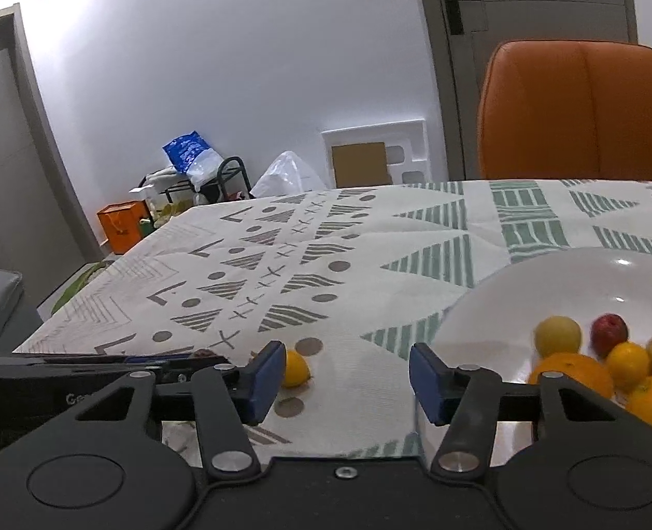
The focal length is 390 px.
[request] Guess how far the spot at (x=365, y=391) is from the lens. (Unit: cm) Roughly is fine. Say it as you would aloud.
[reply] Twenty-one centimetres
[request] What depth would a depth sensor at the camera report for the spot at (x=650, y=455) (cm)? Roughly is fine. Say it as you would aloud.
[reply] Four centimetres
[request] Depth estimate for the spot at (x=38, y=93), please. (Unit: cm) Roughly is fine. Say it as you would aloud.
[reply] One hundred ninety centimetres
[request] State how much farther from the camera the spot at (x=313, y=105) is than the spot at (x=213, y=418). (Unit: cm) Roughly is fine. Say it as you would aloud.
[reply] One hundred fifty-seven centimetres
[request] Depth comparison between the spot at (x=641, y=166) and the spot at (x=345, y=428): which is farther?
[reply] The spot at (x=641, y=166)
